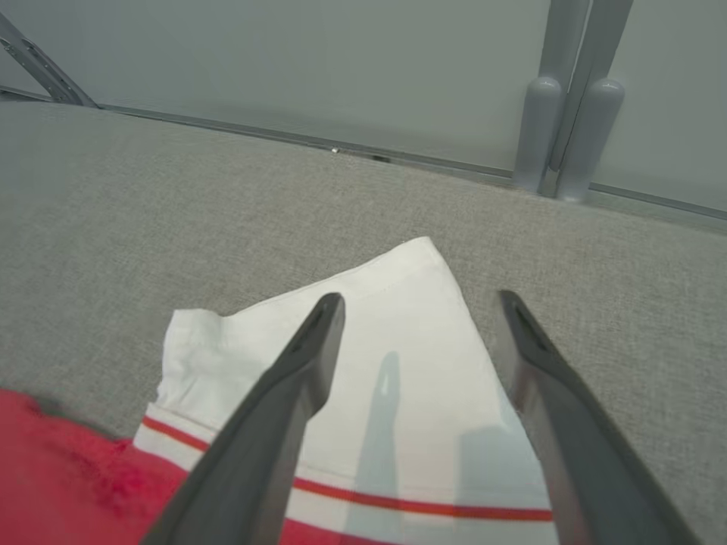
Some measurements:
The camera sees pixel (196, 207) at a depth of 10 inches.
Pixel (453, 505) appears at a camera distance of 6 inches.
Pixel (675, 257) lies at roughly 7 inches from the camera.
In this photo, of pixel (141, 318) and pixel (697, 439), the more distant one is pixel (141, 318).
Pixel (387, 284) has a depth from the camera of 8 inches.
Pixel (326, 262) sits 8 inches from the camera.
